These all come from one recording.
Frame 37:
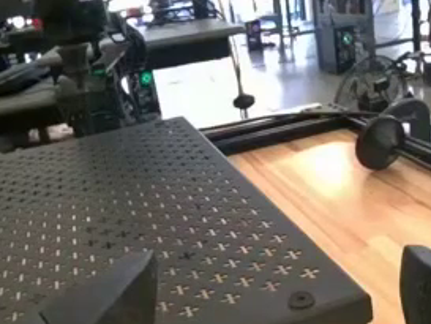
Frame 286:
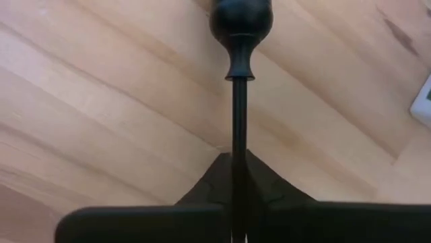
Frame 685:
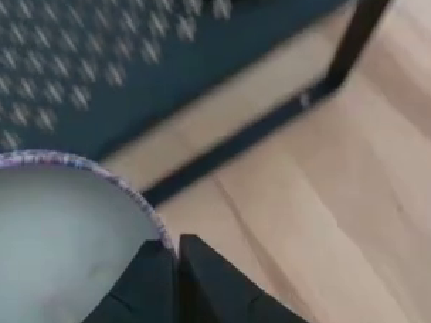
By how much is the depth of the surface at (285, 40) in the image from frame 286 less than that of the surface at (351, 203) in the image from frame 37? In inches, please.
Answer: 17.9in.
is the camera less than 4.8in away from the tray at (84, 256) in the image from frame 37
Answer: No.
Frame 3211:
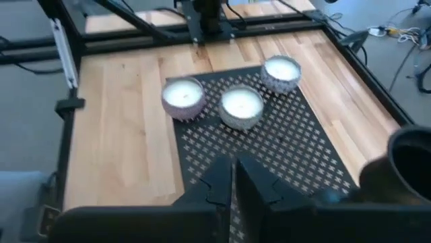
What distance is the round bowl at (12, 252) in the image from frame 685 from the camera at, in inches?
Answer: 4.1in.
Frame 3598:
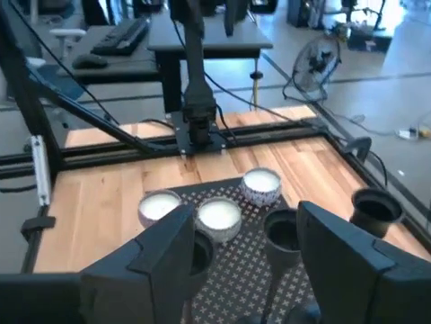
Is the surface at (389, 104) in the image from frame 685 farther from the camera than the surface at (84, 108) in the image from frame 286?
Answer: Yes.
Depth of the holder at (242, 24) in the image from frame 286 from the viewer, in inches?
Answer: 2.9in.
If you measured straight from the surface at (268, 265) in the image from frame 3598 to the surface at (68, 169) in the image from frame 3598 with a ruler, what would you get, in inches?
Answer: 22.5in.
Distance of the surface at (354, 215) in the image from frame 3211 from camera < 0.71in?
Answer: No.
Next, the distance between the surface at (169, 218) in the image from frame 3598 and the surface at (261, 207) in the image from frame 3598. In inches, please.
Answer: 14.9in.
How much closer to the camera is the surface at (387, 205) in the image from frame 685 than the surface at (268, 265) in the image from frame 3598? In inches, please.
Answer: 2.9in.
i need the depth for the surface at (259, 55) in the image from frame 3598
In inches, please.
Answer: 43.2in.
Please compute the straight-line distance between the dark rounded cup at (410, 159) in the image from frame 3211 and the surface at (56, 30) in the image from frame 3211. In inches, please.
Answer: 25.6in.
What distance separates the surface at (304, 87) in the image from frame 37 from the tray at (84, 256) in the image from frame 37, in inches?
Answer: 168.8in.
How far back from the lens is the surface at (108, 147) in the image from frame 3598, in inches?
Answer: 30.4in.
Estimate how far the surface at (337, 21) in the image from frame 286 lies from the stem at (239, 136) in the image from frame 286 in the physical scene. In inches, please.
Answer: 2.7in.
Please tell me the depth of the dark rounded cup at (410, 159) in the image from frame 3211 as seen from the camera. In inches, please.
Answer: 3.4in.
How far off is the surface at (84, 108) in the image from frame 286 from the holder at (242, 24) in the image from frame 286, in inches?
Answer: 2.7in.
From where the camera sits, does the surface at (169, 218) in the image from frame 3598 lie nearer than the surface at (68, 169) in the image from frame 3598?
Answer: Yes.
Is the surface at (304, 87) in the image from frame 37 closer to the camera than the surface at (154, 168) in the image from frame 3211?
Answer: No.
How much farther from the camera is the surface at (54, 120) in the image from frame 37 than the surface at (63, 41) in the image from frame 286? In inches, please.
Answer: 40.7in.
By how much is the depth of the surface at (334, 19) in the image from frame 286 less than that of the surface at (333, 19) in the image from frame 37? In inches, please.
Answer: 181.8in.
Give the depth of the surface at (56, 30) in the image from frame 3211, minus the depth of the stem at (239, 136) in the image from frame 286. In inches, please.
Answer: 16.5in.
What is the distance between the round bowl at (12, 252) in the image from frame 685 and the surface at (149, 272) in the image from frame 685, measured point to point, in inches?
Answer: 1.8in.
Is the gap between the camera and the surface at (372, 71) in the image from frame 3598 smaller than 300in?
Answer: Yes.
